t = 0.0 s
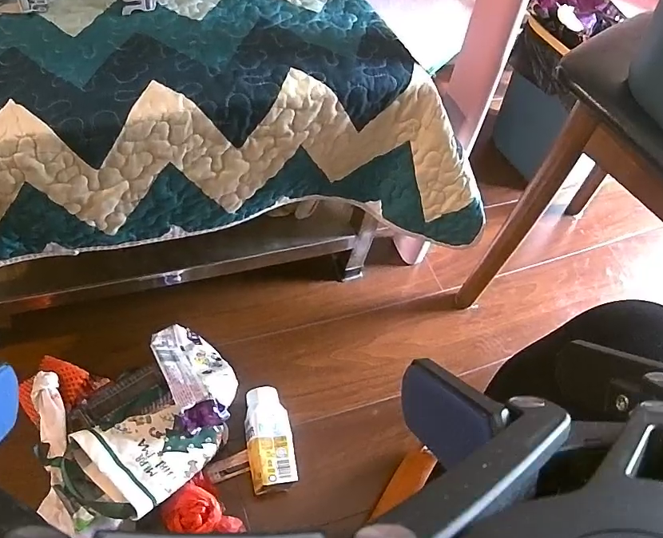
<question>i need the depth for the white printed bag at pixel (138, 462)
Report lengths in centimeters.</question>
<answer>64.5 centimetres</answer>
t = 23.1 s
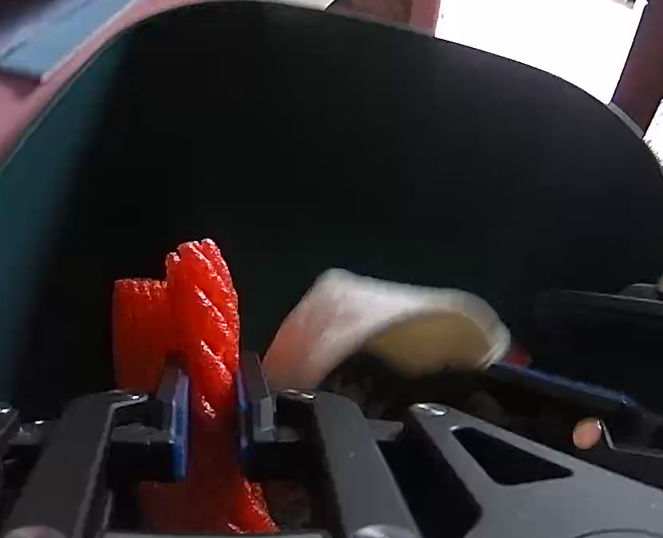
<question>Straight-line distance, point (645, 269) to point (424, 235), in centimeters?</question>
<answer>12.5 centimetres</answer>
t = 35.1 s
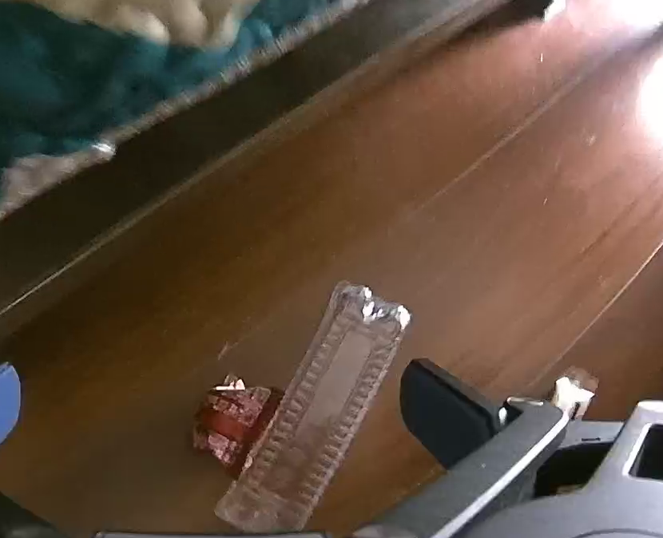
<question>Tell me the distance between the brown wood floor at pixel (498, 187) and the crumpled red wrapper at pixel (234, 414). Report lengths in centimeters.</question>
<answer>24.6 centimetres</answer>
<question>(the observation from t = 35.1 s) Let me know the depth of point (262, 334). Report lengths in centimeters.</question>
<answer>38.5 centimetres</answer>
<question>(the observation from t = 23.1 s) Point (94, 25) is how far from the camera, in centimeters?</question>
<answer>20.9 centimetres</answer>
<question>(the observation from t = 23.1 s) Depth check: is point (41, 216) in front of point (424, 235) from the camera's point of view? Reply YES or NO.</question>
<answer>YES</answer>
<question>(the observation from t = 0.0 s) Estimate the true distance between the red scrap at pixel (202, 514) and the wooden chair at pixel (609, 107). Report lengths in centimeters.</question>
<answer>64.2 centimetres</answer>
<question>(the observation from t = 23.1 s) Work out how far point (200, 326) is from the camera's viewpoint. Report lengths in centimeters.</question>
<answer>13.5 centimetres</answer>
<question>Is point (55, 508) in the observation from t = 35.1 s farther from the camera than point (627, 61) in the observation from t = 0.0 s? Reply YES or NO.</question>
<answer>NO</answer>
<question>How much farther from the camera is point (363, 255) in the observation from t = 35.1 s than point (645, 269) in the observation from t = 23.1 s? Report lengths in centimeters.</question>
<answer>20.0 centimetres</answer>
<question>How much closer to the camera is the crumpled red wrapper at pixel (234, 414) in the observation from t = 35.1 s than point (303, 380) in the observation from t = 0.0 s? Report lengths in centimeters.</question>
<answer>48.9 centimetres</answer>
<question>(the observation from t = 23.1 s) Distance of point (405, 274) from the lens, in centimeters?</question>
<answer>32.5 centimetres</answer>
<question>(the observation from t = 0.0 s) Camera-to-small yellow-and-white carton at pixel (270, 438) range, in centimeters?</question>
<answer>72.4 centimetres</answer>
